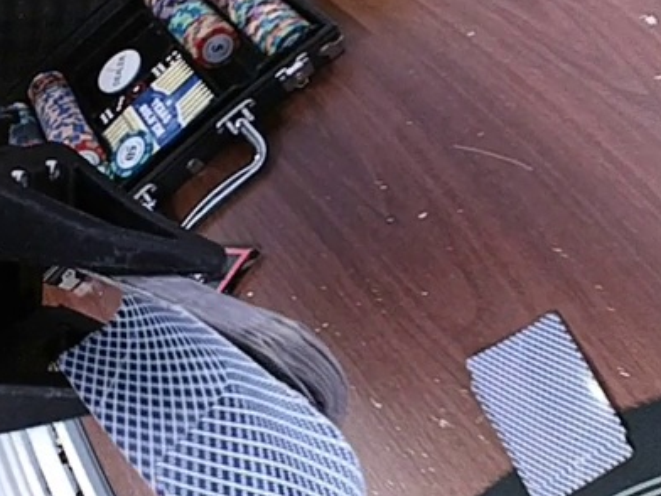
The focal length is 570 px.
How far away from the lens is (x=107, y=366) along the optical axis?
0.486 ft

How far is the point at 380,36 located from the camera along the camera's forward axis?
0.427 metres

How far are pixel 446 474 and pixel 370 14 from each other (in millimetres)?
346

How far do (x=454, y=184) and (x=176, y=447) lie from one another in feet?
0.934

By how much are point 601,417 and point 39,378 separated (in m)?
0.281

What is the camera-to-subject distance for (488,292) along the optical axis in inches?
13.26

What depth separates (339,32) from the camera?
0.411 meters

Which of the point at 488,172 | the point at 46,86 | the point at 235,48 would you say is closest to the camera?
the point at 488,172

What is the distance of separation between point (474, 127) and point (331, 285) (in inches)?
5.70

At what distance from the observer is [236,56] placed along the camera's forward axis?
43.0cm

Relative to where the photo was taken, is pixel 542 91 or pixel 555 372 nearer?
pixel 555 372

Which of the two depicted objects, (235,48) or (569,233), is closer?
(569,233)

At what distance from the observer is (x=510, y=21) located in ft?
1.306

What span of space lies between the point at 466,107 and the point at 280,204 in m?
0.147

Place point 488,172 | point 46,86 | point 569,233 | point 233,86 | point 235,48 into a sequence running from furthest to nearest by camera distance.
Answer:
point 46,86 → point 235,48 → point 233,86 → point 488,172 → point 569,233

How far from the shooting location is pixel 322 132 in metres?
0.410

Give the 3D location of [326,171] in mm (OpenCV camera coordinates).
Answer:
(-3, -53, 398)

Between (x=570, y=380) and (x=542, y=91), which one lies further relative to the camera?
(x=542, y=91)

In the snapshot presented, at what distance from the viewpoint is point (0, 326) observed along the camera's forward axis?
0.165 metres

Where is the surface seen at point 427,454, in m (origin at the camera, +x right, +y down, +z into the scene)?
(0.056, 0.120, 0.315)

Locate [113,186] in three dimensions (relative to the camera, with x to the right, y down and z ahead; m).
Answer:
(-0.069, -0.020, 0.173)

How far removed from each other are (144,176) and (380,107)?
179 mm

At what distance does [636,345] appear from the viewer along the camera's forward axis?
299mm
